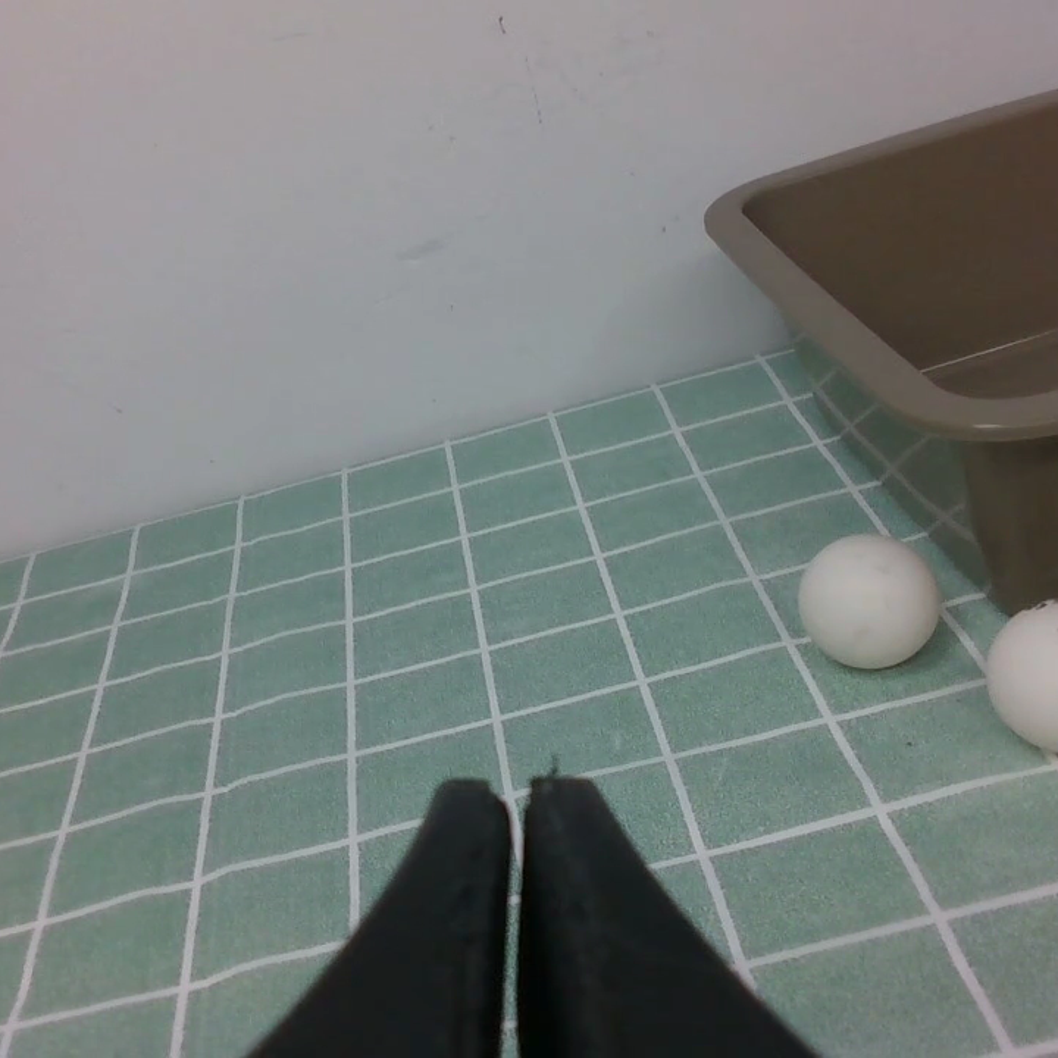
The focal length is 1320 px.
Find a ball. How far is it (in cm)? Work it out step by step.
Location: (869, 600)
Edges: (819, 552), (917, 650)
Apparent size = sqrt((917 - 819)^2 + (650 - 552)^2) = 139 px
True size ≈ 3.9 cm
Depth = focal length * true size / apparent size = 1320 * 3.9 / 139 = 37.0 cm
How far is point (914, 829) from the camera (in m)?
0.342
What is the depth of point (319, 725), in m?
0.440
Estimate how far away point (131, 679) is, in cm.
49.2
